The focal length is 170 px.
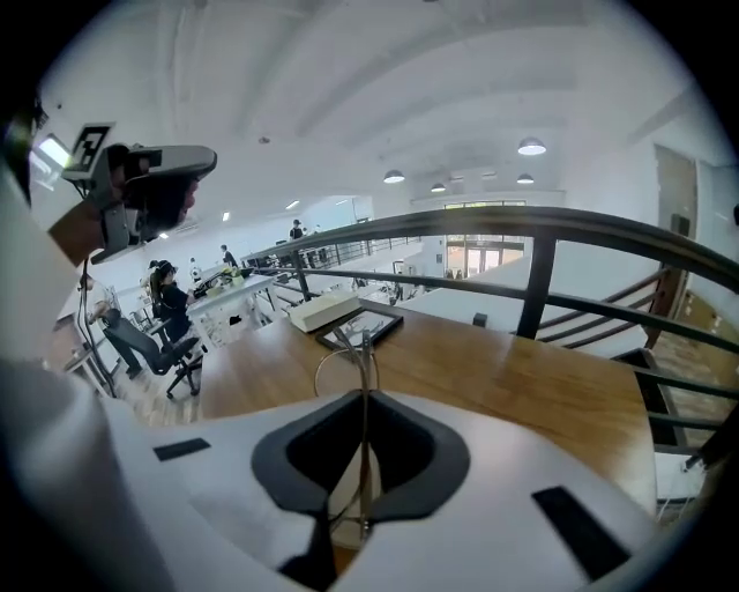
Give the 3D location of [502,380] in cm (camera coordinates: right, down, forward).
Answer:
(22.6, 13.2, 23.9)

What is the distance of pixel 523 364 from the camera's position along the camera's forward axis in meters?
0.254

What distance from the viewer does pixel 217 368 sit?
39.0 cm

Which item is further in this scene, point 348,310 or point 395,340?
point 348,310

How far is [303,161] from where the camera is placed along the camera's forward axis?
11.427 ft

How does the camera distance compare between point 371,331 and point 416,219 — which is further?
point 416,219

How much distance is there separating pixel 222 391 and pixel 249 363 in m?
0.103

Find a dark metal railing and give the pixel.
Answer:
(555, 222)

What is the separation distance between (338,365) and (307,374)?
0.071 m

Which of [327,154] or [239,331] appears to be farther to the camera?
[327,154]

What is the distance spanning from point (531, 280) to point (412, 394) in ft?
1.457

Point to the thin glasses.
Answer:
[366, 349]

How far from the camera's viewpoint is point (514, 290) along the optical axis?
421 mm

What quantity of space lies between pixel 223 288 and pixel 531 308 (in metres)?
2.084

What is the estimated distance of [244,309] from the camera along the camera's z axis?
9.847 ft

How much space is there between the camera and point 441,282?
587 millimetres

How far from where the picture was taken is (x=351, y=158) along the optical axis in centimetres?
411.9

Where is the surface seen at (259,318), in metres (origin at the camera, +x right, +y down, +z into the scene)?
(-1.723, 0.247, 2.468)

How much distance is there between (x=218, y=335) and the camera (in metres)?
1.501
